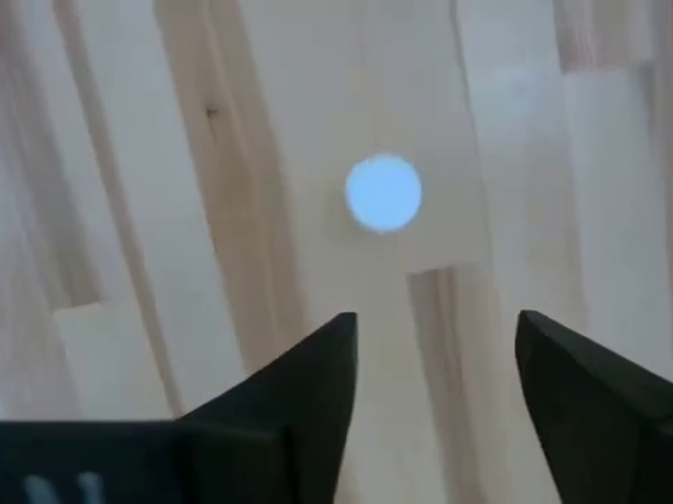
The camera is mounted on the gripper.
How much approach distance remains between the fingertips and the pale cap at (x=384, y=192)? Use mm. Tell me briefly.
58 millimeters more.
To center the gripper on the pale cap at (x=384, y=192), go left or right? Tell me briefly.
My answer: left.
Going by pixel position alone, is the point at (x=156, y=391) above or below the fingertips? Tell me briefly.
The point at (x=156, y=391) appears below the fingertips in the image.
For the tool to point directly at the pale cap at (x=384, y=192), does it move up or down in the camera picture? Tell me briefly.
Up in the wrist-cam view.
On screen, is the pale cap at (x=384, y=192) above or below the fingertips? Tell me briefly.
The pale cap at (x=384, y=192) appears above the fingertips in the frame.
